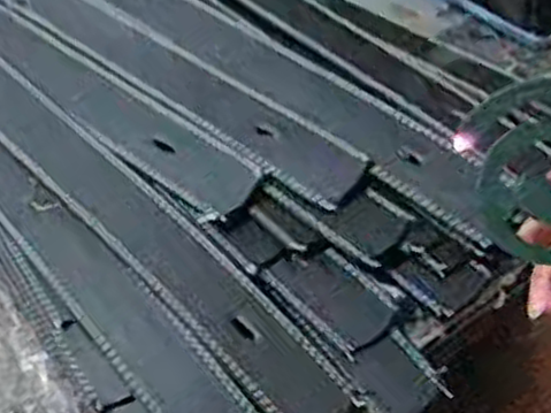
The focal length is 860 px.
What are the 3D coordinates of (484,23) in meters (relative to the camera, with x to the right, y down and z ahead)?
(0.114, -0.100, 0.479)

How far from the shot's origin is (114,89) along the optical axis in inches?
16.66

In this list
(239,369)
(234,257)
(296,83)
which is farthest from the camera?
(296,83)

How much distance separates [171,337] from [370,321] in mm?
81

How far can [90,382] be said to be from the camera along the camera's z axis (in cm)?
33.6

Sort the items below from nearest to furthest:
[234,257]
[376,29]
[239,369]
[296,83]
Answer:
[239,369]
[234,257]
[296,83]
[376,29]

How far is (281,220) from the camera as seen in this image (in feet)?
1.225

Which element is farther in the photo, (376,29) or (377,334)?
(376,29)

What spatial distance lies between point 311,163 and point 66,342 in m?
0.130

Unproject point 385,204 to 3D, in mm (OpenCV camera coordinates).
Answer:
(47, -1, 370)

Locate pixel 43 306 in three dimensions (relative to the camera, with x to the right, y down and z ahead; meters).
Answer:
(-0.097, 0.042, 0.355)

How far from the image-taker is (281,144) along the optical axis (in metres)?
0.388

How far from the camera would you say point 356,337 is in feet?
1.137

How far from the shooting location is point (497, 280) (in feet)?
1.173

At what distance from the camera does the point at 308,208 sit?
1.226 ft

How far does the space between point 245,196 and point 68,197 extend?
7.9cm

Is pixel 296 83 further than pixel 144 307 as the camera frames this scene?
Yes

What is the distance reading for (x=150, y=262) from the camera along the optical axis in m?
0.355

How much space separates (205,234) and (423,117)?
0.114m

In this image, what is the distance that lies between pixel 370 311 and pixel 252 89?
12.6 centimetres

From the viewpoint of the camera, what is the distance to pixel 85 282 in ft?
1.154

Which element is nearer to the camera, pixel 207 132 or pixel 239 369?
pixel 239 369

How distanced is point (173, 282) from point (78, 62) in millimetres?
148
